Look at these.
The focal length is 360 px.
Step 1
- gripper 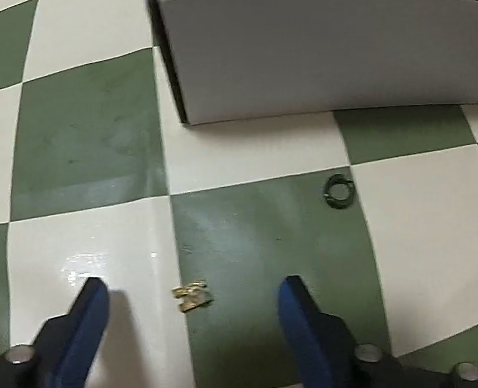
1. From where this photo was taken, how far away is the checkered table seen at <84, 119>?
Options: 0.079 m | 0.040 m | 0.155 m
0.155 m
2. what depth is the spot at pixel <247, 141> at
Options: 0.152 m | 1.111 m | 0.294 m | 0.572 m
0.152 m
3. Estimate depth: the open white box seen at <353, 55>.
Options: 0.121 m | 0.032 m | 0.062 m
0.121 m
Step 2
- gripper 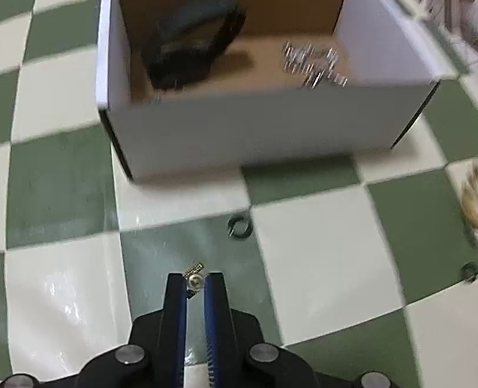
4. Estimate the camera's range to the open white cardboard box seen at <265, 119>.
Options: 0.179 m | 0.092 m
0.179 m
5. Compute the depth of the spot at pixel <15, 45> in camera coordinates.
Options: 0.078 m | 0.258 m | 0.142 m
0.258 m
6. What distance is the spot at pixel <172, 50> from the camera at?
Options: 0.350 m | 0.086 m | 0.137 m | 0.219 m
0.219 m
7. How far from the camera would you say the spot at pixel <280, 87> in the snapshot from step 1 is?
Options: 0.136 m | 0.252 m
0.136 m
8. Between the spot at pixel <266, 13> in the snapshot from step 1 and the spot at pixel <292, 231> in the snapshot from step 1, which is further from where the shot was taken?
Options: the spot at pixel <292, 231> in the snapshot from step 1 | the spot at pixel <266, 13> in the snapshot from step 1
the spot at pixel <292, 231> in the snapshot from step 1
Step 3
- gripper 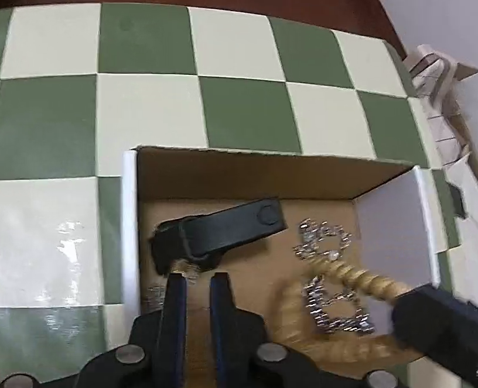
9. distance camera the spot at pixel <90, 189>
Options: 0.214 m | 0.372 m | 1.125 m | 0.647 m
0.214 m
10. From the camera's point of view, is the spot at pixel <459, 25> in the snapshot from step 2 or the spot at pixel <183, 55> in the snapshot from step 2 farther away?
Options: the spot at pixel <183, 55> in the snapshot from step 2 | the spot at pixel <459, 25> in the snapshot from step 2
the spot at pixel <459, 25> in the snapshot from step 2
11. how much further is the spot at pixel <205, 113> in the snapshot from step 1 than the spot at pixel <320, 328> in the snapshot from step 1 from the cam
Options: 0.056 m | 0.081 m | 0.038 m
0.056 m
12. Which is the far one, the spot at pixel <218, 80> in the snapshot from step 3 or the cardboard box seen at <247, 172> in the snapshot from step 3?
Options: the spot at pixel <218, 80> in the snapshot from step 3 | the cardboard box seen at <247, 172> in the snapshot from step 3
the spot at pixel <218, 80> in the snapshot from step 3
